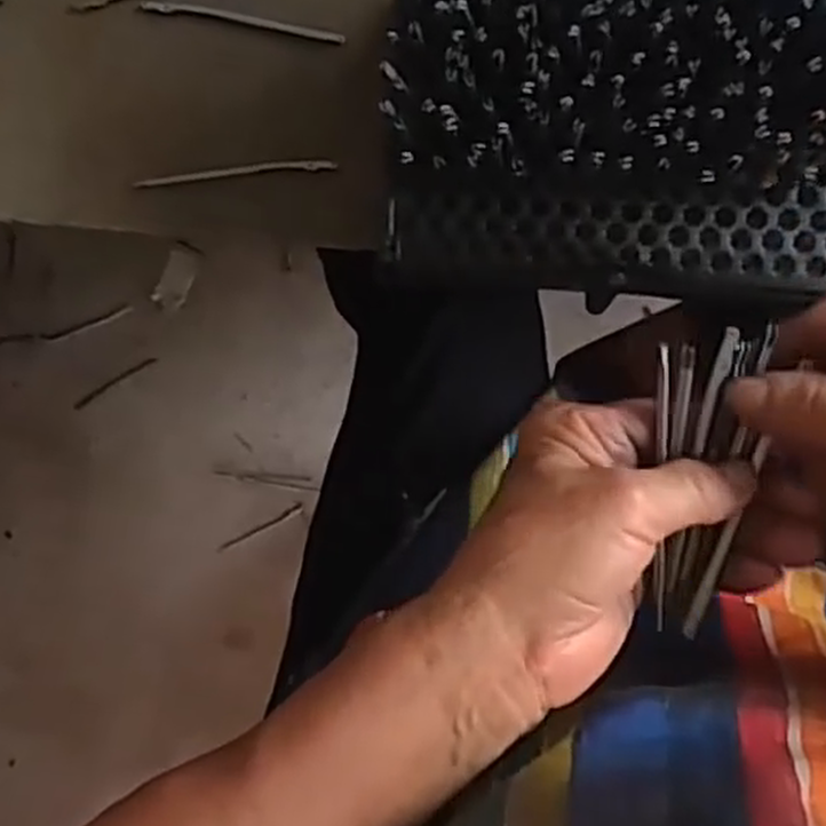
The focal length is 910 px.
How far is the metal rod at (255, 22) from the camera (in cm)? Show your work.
Edges: (139, 4), (345, 40)
True size: about 10.7 cm
Size in pixels = sqrt((345 - 139)^2 + (40 - 4)^2) = 209 px
Depth = focal length * true size / size in pixels = 910 * 10.7 / 209 = 46.6 cm
